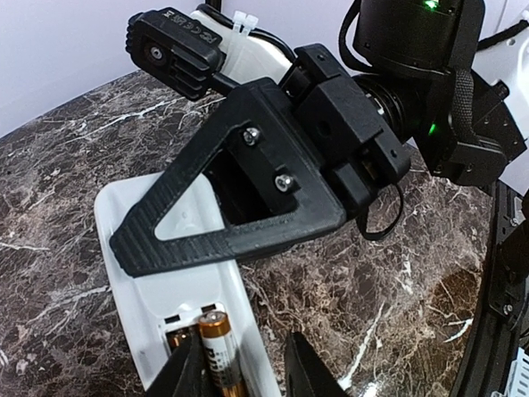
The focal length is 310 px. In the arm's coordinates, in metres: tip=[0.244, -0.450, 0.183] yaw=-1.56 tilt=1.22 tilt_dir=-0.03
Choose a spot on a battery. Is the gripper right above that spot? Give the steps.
Battery: at (219, 343)
Spot straight below the gripper: (241, 351)
Gap right in the picture ~ -0.008 m
Gap up in the picture ~ 0.001 m
Picture right, in the arm's axes = (cos(yaw), sin(yaw)) = (cos(-1.56), sin(-1.56)) = (0.011, -1.000)
Picture up, in the arm's axes = (-sin(yaw), cos(yaw)) = (1.000, 0.011)
Move = gap right * picture right + gap up * picture up = -0.008 * (0.011, -1.000) + 0.001 * (1.000, 0.011) = (0.001, 0.008) m
Goal = tip + move = (0.244, -0.450) + (0.001, 0.008) = (0.245, -0.442) m
Length of the move = sqrt(0.001**2 + 0.008**2) = 0.008 m
Lined up (within 0.02 m)? 0.008 < 0.02, so yes
